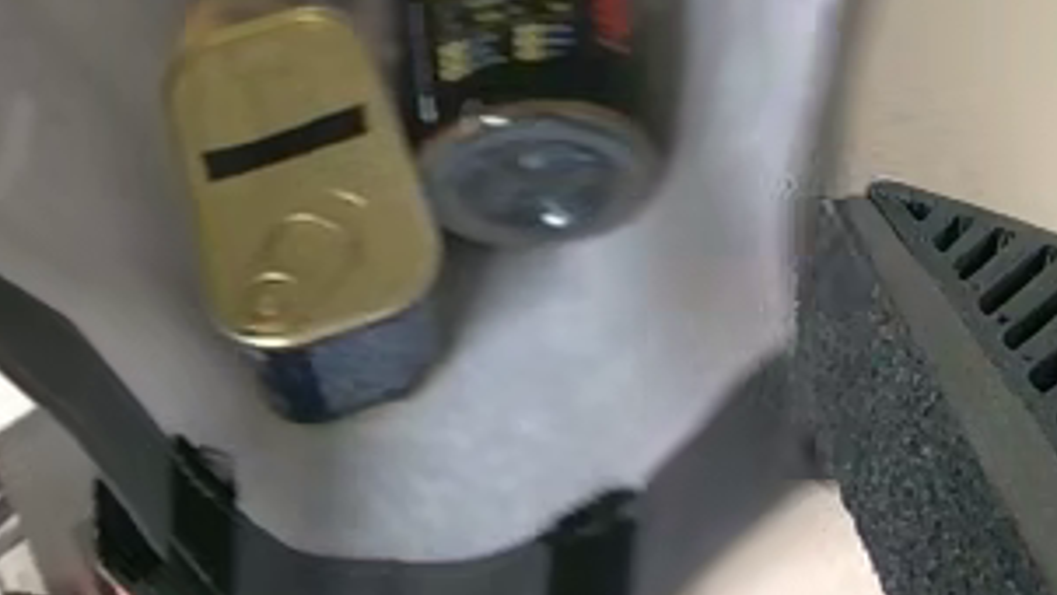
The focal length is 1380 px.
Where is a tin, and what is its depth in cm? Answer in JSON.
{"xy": [320, 239], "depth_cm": 32.9}
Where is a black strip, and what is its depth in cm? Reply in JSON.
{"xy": [334, 127], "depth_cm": 34.7}
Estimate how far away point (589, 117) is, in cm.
32.2
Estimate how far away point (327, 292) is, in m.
0.321
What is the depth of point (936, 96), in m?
0.362
